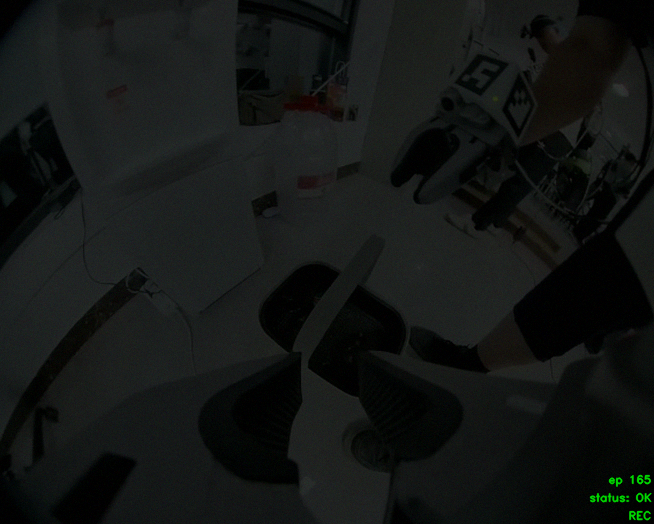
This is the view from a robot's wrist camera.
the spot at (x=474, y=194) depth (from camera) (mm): 1286
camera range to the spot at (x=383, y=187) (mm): 1193
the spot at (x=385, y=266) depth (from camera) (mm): 695
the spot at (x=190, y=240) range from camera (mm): 335
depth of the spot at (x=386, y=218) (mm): 923
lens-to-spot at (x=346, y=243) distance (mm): 763
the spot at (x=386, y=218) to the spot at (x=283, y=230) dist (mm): 560
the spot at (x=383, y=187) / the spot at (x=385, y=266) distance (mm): 774
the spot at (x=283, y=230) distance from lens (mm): 780
